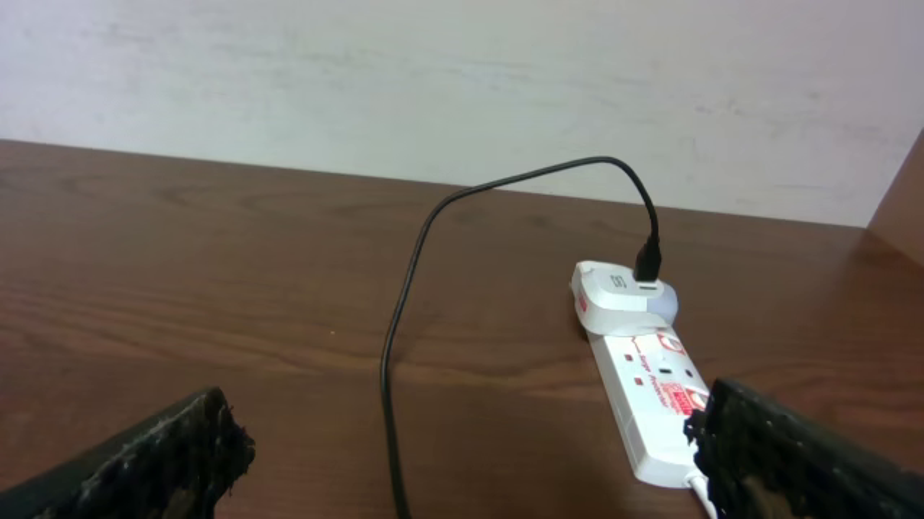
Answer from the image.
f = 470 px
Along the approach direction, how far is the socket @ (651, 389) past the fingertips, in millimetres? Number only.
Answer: 166
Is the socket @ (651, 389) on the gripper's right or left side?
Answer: right
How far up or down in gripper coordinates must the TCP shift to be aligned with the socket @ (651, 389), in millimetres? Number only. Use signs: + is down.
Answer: 130
